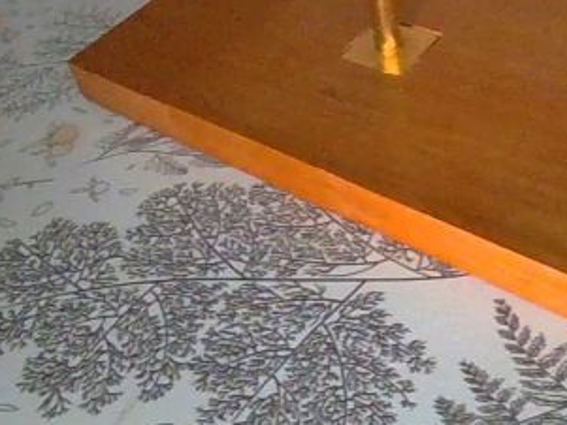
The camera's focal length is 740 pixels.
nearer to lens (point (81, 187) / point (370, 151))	point (370, 151)
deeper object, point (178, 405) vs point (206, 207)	point (206, 207)
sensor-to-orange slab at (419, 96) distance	0.23 m
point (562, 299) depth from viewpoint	0.18 m
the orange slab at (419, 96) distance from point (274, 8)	0.08 m
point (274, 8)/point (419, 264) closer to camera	point (419, 264)
